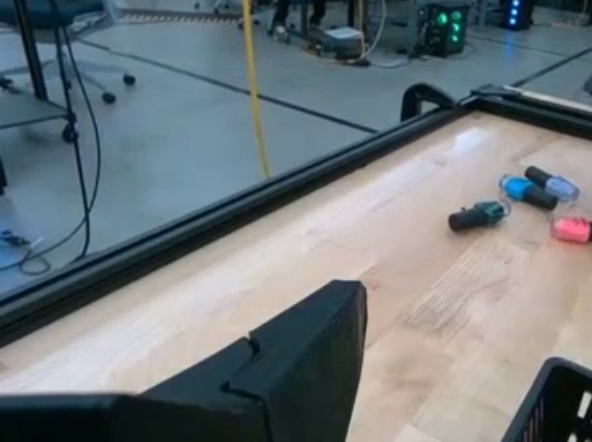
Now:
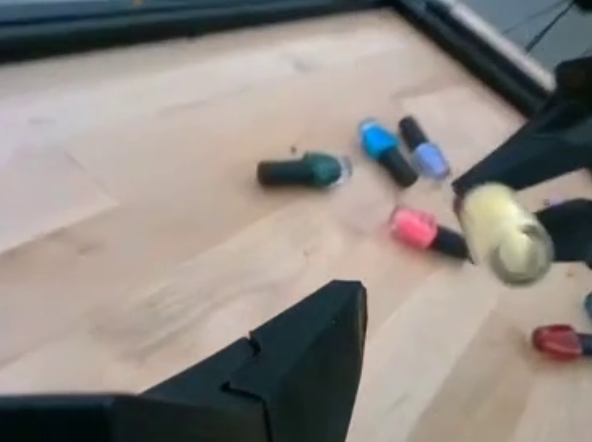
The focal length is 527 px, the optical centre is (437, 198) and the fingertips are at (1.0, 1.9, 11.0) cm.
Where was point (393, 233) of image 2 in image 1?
[559, 238]
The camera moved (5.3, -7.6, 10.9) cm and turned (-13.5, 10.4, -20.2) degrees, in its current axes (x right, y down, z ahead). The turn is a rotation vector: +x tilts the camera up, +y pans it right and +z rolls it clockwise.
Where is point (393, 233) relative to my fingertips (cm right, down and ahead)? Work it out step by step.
In image 1: (559, 238)
Lens distortion: small
Without the rotation = (559, 238) rotated by (13.5, -10.4, 20.2) degrees = (464, 138)
Disparity in y = 138 - 233 = -95 px
Pixels from centre = 138 - 198 = -60 px
Depth = (focal length * move down - pixels from centre * move ahead) / disparity = (527 * (-7.6) - (-60) * 10.9) / (-95) = (-4005.2 - (-654)) / (-95) = -3351.2 / (-95) = 35.3 cm
Right of the camera = (x - centre x) * depth / focal length = (393 - 437) * 35.3 / 527 = -2.9 cm
Down from the camera = (y - centre y) * depth / focal length = (233 - 198) * 35.3 / 527 = 2.3 cm
Offset = (right, down, depth) - fingertips = (-2.9, 2.3, 35.3) - (1.0, 1.9, 11.0) = (-3.9, 0.4, 24.3) cm
Between the fingers? no
